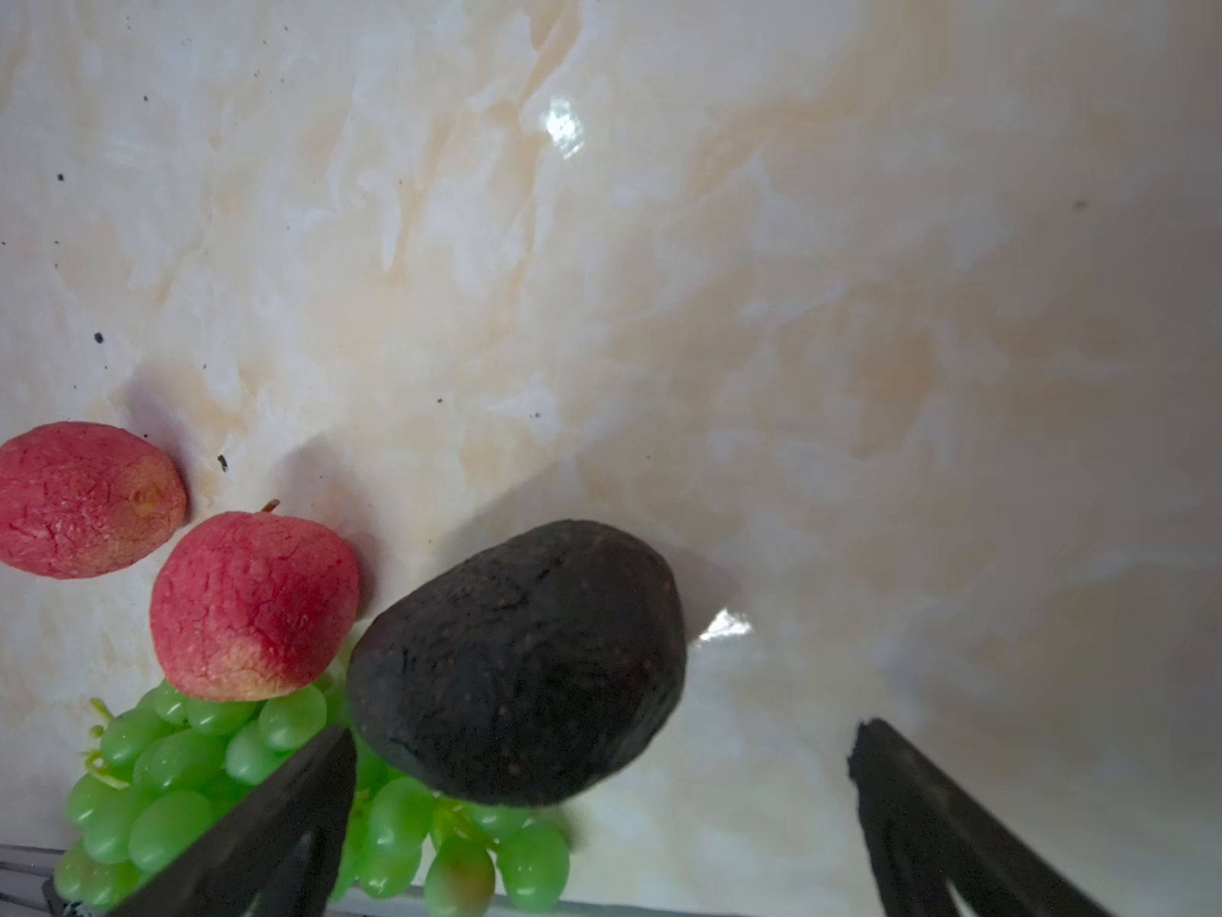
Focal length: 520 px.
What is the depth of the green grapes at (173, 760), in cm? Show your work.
True size ≈ 2.9 cm
Edge pixels: (134, 766), (223, 754)
Size in pixels = √((223 − 134)² + (766 − 754)²) = 90 px
Depth = focal length × true size / size in pixels = 520 × 2.9 / 90 = 16.8 cm
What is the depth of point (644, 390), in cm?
12.0
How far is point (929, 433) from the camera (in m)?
0.097
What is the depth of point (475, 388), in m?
0.141
